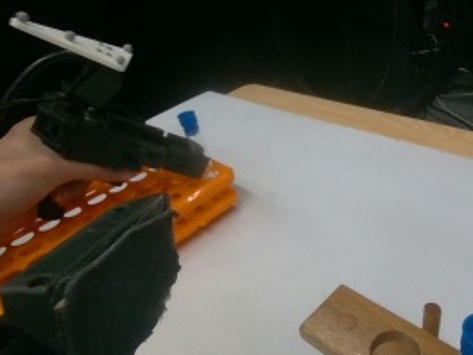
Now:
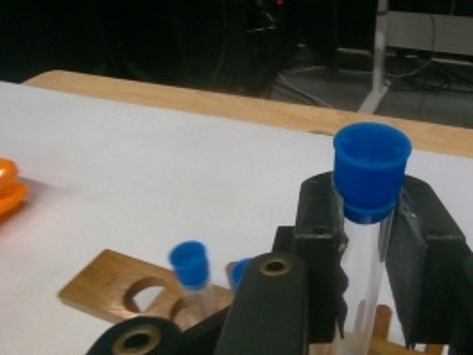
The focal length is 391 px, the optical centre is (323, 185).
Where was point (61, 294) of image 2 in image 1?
[302, 328]
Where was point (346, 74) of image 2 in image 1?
out of view
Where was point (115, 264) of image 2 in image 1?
[354, 305]
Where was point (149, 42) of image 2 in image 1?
[319, 60]
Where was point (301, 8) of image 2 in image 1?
[470, 30]
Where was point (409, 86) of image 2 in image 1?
out of view
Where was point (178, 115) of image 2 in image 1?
[368, 137]
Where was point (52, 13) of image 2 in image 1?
[245, 34]
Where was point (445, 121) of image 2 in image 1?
out of view
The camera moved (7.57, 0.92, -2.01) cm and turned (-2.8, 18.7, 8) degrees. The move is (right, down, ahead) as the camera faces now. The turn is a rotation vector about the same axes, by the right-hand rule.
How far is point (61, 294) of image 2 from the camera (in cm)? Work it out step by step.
In image 1: (302, 328)
Lens distortion: small
Without the rotation = (302, 328) rotated by (2.8, -18.7, -8) degrees = (189, 326)
Parallax in x = 189 - 61 = 128 px
Pixels from centre = 189 - 323 = -134 px
Depth = (focal length * move right - pixels from centre * move ahead) / parallax = (391 * 7.57 - (-134) * (-2.01)) / 128 = (2959.87 - 269.34) / 128 = 2690.53 / 128 = 21.0 cm
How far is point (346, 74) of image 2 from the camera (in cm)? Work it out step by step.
In image 1: out of view, so can't triangulate
Depth by eye ≈ 208.5 cm
